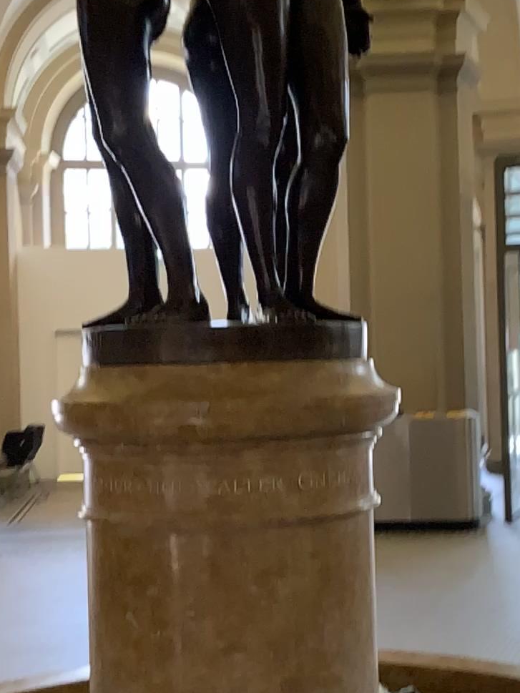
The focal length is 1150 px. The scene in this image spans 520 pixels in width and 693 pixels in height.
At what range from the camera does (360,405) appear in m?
1.65

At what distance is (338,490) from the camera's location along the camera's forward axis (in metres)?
1.66

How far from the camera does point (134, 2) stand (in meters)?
1.70

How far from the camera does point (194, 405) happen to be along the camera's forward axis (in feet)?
5.11

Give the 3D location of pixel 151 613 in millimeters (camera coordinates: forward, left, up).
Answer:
(1617, 152, -374)

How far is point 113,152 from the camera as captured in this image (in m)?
1.72

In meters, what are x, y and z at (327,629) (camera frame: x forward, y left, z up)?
(1.64, -0.10, -0.41)

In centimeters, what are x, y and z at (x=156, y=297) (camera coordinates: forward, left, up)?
(175, 16, 7)

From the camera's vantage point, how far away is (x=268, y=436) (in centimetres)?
159

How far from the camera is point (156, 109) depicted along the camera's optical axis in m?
1.80

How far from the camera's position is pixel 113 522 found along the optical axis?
5.39 ft

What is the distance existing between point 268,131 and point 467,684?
1.30 meters

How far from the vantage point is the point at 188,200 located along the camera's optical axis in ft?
5.87
